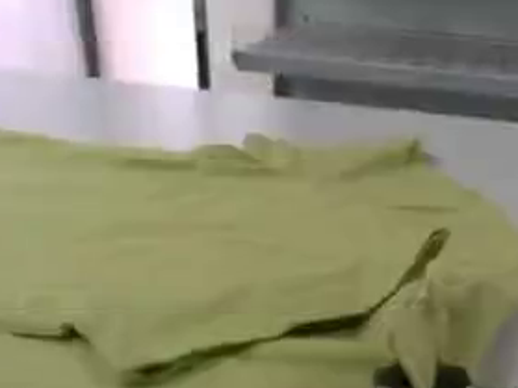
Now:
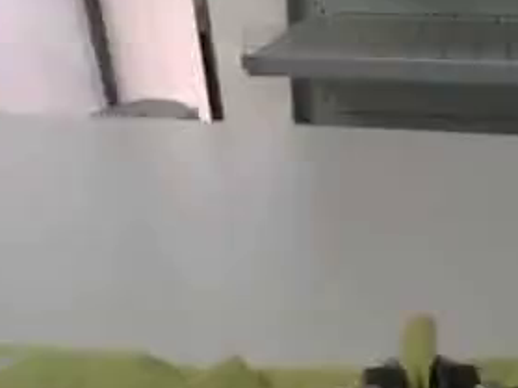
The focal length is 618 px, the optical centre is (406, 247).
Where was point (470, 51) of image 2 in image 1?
[440, 62]
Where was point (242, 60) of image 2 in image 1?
[232, 56]
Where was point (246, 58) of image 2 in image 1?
[235, 54]
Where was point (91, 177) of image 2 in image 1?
[120, 121]
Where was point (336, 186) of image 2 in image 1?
[325, 141]
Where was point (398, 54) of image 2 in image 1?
[375, 60]
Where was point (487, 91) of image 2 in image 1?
[454, 103]
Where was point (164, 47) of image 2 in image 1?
[151, 43]
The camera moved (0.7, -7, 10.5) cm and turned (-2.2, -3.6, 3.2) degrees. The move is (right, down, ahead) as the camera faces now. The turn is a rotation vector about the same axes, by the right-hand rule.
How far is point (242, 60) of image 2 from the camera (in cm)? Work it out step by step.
Match in image 1: (232, 56)
Lens distortion: small
Without the rotation = (232, 56) rotated by (2.2, 3.6, -3.2) degrees = (260, 42)
Disparity in x = 260 − 242 = 18 px
Pixels from centre = 260 − 406 = -146 px
Depth = (focal length × move right − pixels from centre × move ahead) / disparity = (618 × 0.7 − (-146) × 10.5) / 18 = (432.6 − (-1533)) / 18 = 1965.6 / 18 = 109.2 cm
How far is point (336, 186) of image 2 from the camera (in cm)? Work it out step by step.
Match in image 1: (325, 141)
Lens distortion: small
Without the rotation = (325, 141) rotated by (2.2, 3.6, -3.2) degrees = (357, 121)
Disparity in y = 121 − 186 = -65 px
Pixels from centre = 121 − 247 = -126 px
Depth = (focal length × move down − pixels from centre × move ahead) / disparity = (618 × (-7) − (-126) × 10.5) / (-65) = (-4326 − (-1323)) / (-65) = -3003 / (-65) = 46.2 cm
